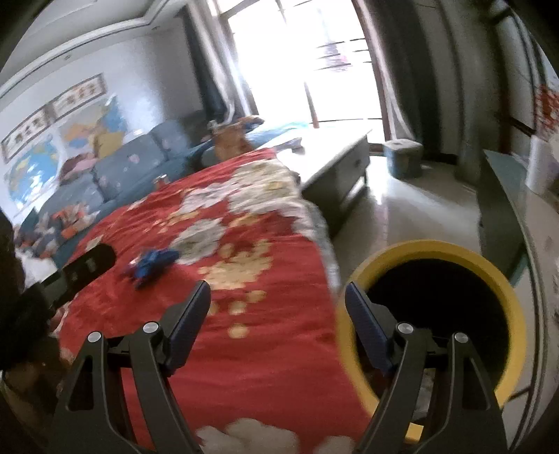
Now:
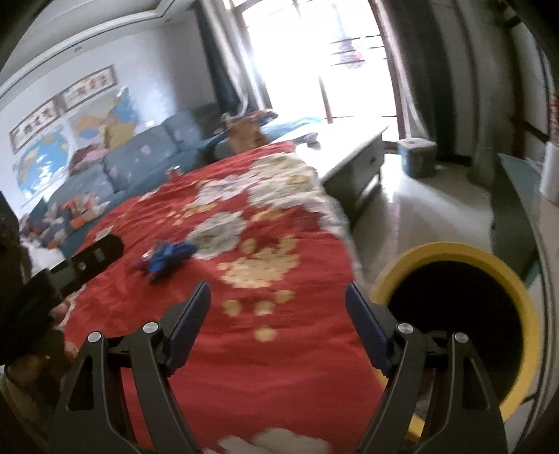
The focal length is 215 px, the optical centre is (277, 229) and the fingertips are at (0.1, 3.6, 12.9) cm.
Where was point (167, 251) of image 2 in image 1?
[151, 258]
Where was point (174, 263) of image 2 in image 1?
[158, 269]
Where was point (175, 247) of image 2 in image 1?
[159, 253]
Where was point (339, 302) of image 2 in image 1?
[308, 300]
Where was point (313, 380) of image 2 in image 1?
[280, 374]
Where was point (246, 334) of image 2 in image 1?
[221, 332]
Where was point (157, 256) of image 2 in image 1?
[143, 262]
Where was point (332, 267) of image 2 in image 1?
[303, 268]
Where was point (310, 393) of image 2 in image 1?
[277, 385]
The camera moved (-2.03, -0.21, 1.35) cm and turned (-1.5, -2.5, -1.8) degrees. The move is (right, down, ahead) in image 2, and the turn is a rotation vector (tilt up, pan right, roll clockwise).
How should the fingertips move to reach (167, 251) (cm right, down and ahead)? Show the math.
Match in image 1: (151, 258)
Lens distortion: too large to triangulate
Depth ~ 25.9 cm
Right of the camera ~ -14.7 cm
Down from the camera ~ 3.0 cm
Offset = (right, down, depth) - fingertips = (-14.7, 3.0, 25.9) - (0.1, 3.6, 12.9) = (-14.8, -0.6, 13.0) cm
Between the fingers? no
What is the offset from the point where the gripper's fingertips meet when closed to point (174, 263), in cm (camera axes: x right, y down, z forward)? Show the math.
Match in image 1: (158, 269)
Lens distortion: too large to triangulate
Depth ~ 27.4 cm
Right of the camera ~ -14.5 cm
Down from the camera ~ 4.8 cm
Offset = (right, down, depth) - fingertips = (-14.5, 4.8, 27.4) - (0.1, 3.6, 12.9) = (-14.6, 1.2, 14.5) cm
Between the fingers? no
